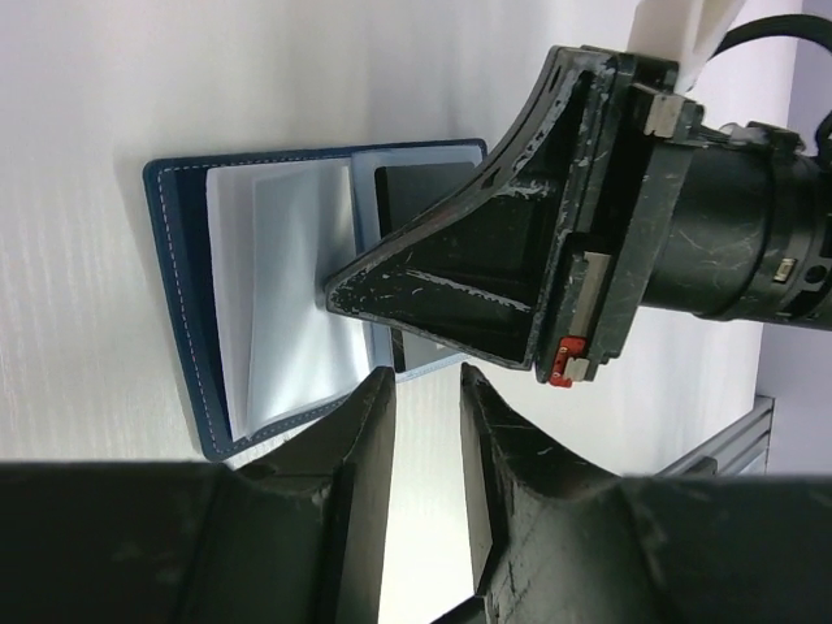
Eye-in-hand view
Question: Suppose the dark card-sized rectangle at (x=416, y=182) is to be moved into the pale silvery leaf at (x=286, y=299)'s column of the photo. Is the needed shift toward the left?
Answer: yes

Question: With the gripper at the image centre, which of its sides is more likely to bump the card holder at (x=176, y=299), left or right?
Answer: left

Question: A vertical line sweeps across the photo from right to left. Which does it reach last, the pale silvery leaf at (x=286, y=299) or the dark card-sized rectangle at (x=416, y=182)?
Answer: the pale silvery leaf

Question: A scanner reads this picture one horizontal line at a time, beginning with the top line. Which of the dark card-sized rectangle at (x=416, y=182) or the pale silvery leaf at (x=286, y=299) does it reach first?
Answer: the dark card-sized rectangle

